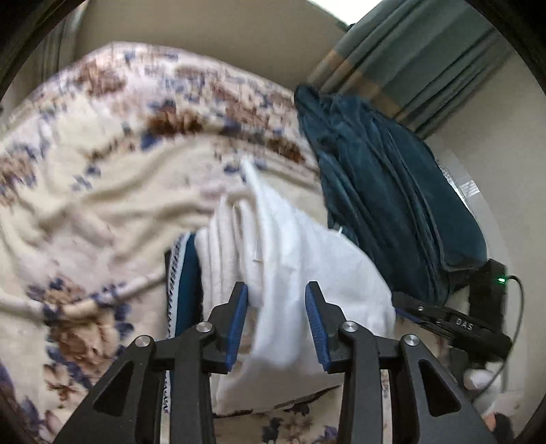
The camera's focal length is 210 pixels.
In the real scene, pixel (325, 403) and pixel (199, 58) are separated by 37.9 in, point to point.
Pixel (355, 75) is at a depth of 25.0 in.
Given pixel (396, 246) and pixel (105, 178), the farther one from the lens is pixel (396, 246).
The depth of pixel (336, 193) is 19.2 in.
